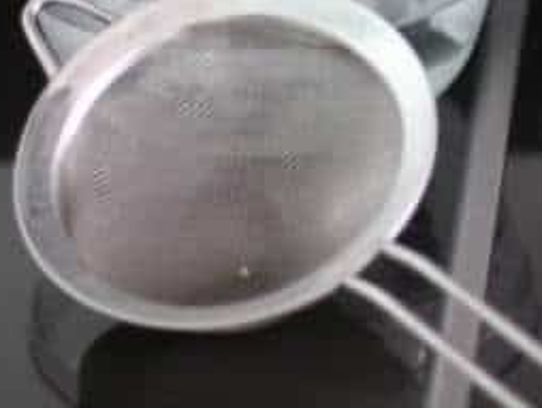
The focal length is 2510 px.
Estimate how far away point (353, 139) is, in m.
0.92
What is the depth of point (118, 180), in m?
0.91
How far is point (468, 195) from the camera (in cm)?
97.6
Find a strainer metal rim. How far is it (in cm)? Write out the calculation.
Location: (146, 37)
Edges: (18, 212), (423, 71)
Apparent size = sqrt((423 - 18)^2 + (212 - 71)^2) = 429 px
Actual size: about 15.5 cm
Distance from the camera = focal length * actual size / apparent size = 2510 * 15.5 / 429 = 90.7 cm
